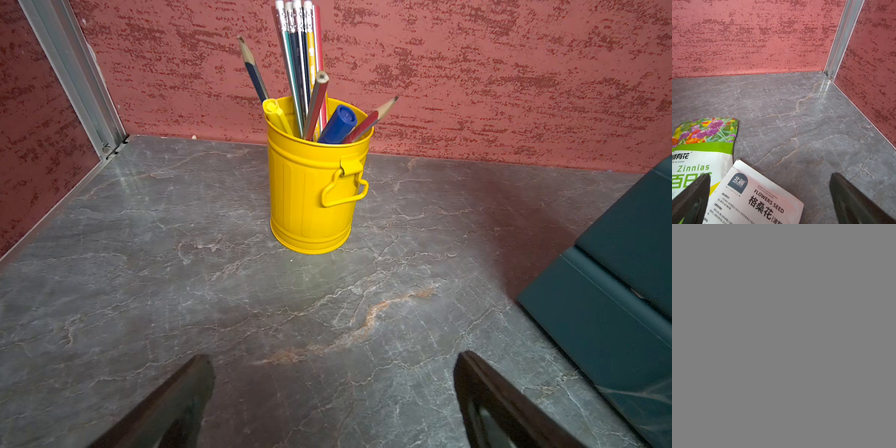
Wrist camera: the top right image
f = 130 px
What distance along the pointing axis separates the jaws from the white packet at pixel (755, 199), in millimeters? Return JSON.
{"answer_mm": 35}
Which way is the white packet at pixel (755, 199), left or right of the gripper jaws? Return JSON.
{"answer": "left"}
